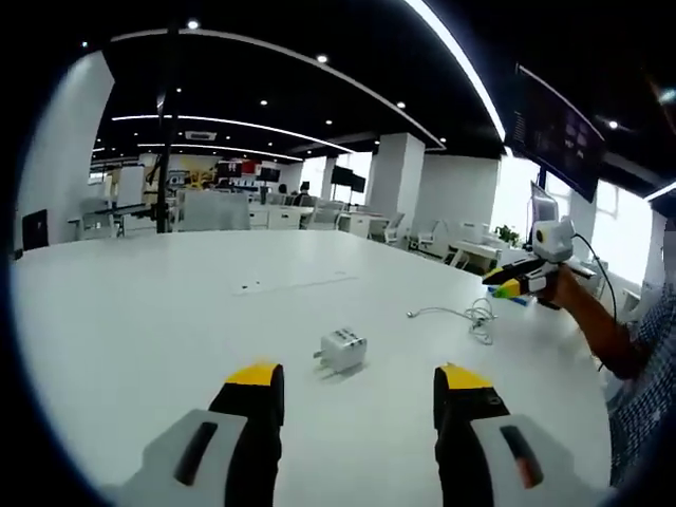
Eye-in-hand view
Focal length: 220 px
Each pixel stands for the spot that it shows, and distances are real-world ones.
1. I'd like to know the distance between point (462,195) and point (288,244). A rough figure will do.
4.8m.
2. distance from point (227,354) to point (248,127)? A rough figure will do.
5.8m.
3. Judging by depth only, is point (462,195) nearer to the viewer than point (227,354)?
No.
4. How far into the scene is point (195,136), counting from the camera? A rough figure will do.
4.1m.
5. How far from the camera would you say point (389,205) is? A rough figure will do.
4.5m.
